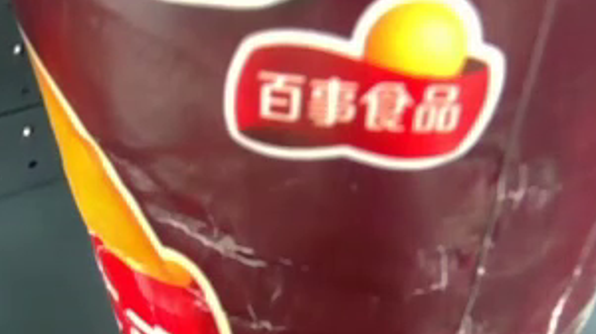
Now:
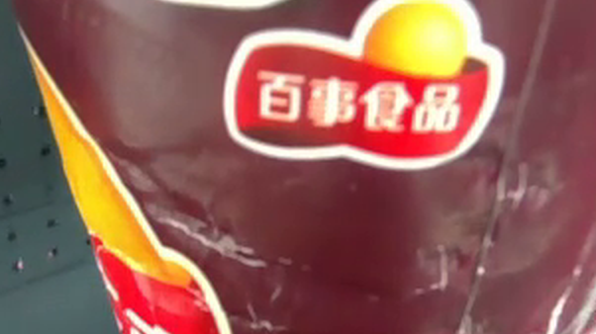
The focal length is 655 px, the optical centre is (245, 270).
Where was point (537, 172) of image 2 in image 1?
on the gripper
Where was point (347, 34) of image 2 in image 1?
on the gripper
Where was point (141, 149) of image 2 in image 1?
on the gripper
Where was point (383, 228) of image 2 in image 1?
on the gripper
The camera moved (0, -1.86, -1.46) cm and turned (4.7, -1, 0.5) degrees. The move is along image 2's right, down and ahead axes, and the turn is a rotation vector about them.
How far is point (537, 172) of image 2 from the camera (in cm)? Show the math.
Match in image 1: it moves with the camera, so can't triangulate
Depth by eye ≈ 4.0 cm
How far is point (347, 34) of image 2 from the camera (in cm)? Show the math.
Match in image 1: it moves with the camera, so can't triangulate
Depth by eye ≈ 3.5 cm
